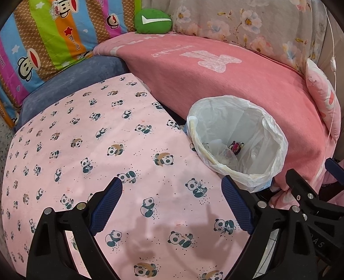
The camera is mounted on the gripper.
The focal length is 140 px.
Question: In the actual world, point (220, 91) is how far from the bare pink panda-print worktop at pixel (87, 137)? Answer in cm. Answer in a sentence.
Answer: Taking depth into account, point (220, 91) and the bare pink panda-print worktop at pixel (87, 137) are 41.2 cm apart.

Question: Taking depth into account, what's the distance between point (273, 85) and point (272, 100)? Answer in cm. Answer in a sentence.
Answer: The 3D distance between point (273, 85) and point (272, 100) comes to 12.8 cm.

Question: Are the camera and point (273, 85) less than 30 cm apart? Return a boolean.
Answer: False

Question: How far off is point (193, 217) from point (255, 46)? Answer in cm. Answer in a sentence.
Answer: The 3D distance between point (255, 46) and point (193, 217) comes to 108.1 cm.

